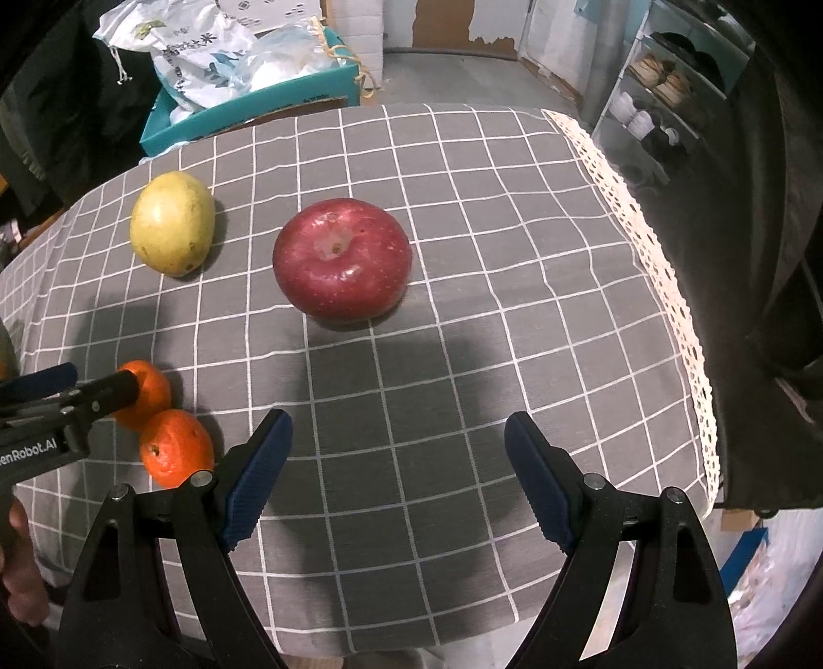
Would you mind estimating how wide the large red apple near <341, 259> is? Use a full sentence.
To fit around the large red apple near <341, 259>, the fingers should spread 7 cm.

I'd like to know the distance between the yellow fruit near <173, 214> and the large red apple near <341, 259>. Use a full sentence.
The estimated distance from the large red apple near <341, 259> to the yellow fruit near <173, 214> is 13 cm.

